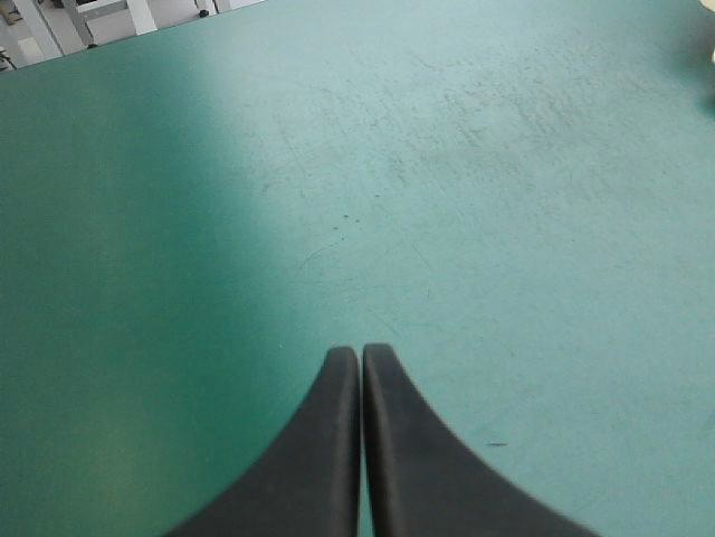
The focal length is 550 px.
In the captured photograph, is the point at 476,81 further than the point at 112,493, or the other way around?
the point at 476,81

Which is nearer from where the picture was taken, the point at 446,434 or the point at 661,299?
the point at 446,434

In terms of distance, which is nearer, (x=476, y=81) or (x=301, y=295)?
(x=301, y=295)

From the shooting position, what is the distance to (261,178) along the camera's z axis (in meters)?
0.445

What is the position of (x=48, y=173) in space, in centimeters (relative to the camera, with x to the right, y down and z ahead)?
(-26.5, -5.8, 48.6)

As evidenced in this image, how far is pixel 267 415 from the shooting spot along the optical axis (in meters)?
0.298

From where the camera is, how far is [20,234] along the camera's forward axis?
0.433 meters

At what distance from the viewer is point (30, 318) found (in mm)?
369

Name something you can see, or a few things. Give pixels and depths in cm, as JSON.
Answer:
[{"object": "teal-green tabletop", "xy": [504, 281], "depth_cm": 34.1}]

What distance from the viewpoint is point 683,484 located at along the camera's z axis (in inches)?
9.83

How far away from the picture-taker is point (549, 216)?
0.376 metres

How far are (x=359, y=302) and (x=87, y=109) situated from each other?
1.267ft

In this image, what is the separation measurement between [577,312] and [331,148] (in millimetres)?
237

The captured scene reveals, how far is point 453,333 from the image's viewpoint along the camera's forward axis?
0.319 meters

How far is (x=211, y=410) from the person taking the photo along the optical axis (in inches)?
12.00

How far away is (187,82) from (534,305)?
424 millimetres

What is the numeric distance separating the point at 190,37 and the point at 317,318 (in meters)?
0.455

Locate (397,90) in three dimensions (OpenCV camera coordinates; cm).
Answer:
(4.1, -14.0, 51.3)
